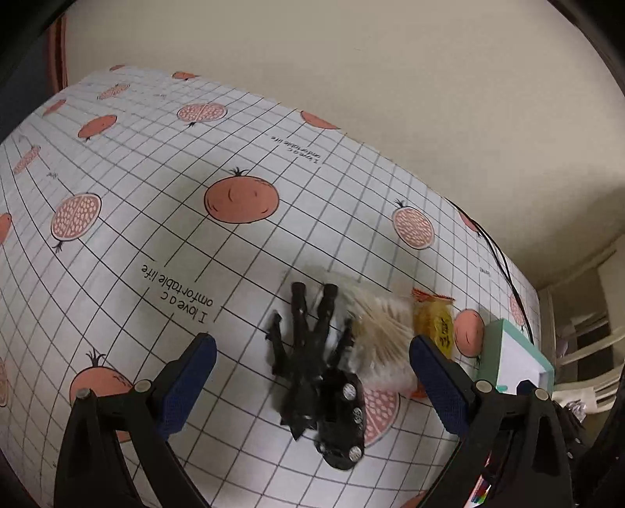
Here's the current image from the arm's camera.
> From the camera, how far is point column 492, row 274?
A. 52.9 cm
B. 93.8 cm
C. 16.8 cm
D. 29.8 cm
D.
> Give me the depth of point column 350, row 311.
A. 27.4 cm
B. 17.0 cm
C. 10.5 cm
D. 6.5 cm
B.
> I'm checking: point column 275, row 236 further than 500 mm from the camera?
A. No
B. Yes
A.
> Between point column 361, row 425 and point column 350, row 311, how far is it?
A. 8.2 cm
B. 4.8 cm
A.
